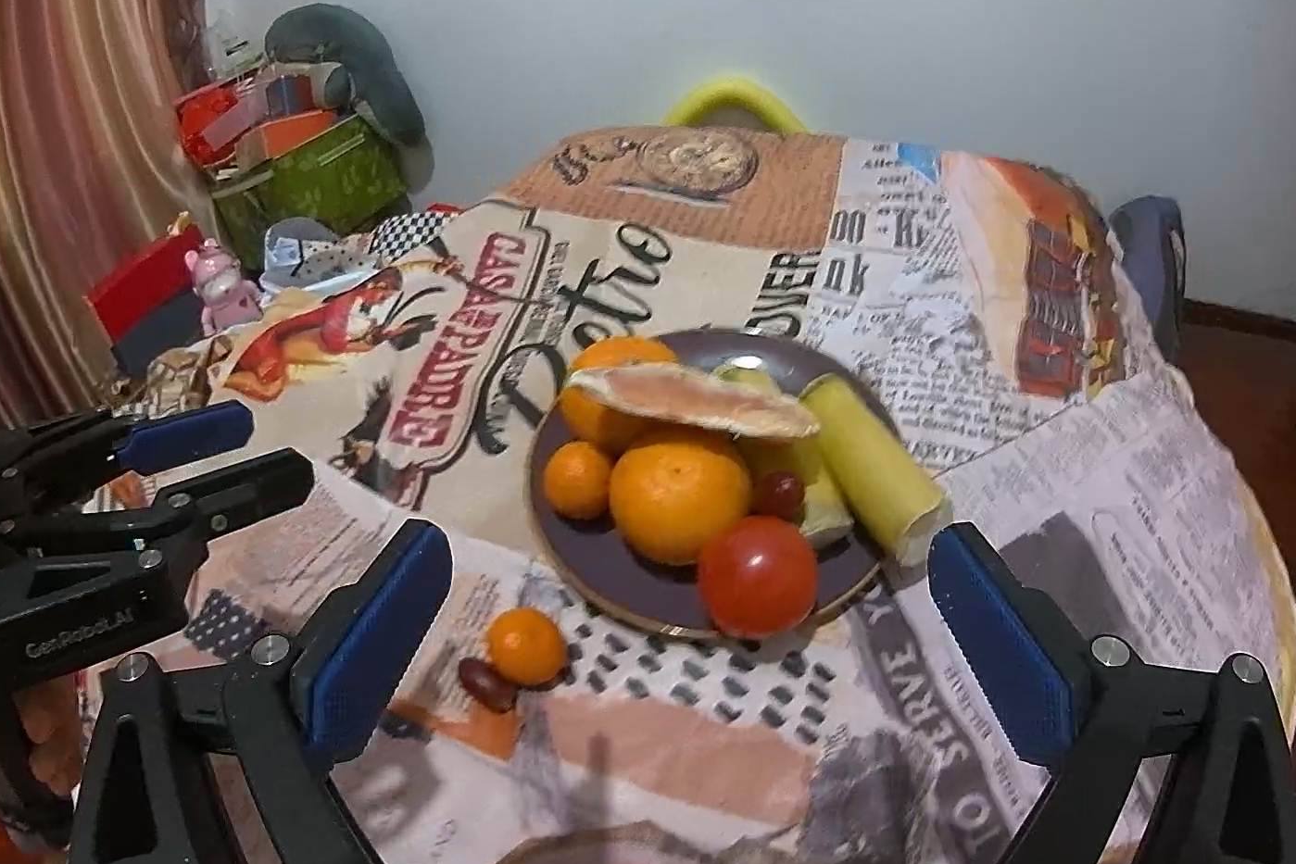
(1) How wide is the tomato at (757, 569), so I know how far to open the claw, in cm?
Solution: 4.6 centimetres
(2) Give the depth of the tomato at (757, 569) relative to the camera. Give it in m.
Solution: 0.202 metres
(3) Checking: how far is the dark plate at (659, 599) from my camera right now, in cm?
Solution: 23.9 centimetres
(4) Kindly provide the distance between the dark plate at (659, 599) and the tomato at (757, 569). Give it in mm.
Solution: 60 millimetres
